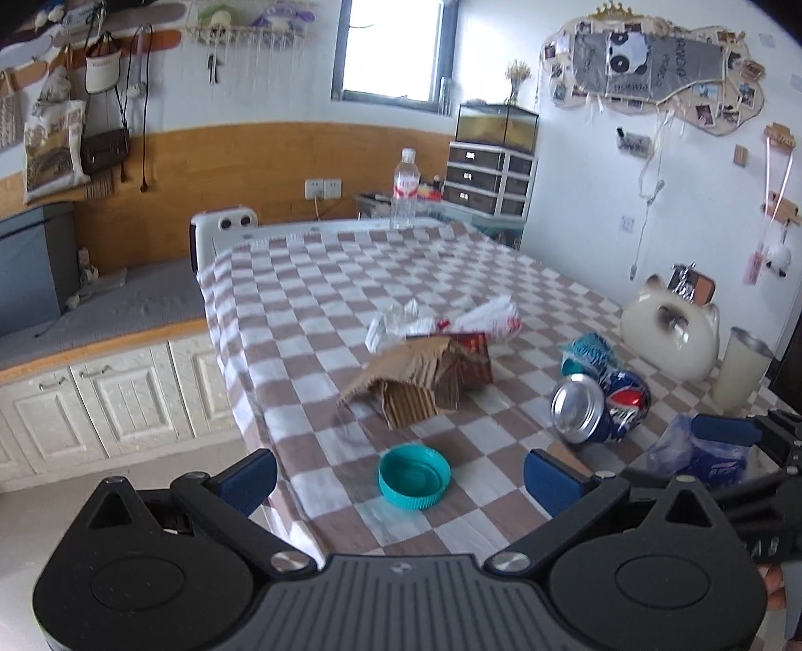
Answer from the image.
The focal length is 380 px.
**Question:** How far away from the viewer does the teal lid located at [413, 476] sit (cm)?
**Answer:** About 26.2cm from the camera.

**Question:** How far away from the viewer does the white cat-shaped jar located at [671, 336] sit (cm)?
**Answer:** About 42.6cm from the camera.

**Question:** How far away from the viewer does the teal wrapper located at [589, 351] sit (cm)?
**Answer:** About 37.0cm from the camera.

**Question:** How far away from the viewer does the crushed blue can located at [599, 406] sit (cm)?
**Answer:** About 27.9cm from the camera.

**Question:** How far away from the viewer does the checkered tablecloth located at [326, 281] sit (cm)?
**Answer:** About 58.1cm from the camera.

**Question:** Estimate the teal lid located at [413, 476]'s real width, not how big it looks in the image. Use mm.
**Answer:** That'd be about 52mm.

